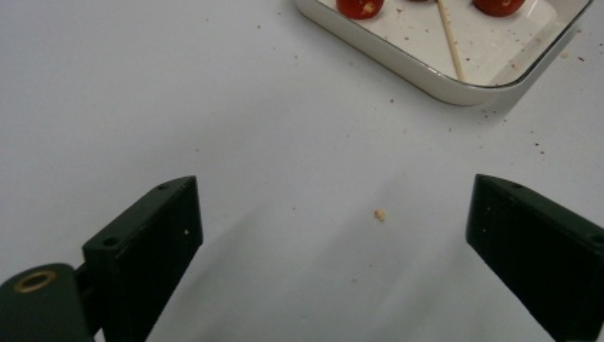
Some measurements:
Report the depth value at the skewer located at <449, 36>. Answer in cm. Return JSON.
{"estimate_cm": 18.2}
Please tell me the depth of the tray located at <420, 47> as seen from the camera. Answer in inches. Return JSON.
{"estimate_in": 6.9}
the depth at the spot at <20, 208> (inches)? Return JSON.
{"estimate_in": 4.7}
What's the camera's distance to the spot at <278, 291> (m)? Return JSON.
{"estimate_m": 0.107}
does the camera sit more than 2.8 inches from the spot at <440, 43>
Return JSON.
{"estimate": true}
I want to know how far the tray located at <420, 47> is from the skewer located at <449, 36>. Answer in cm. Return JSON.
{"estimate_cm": 2.2}
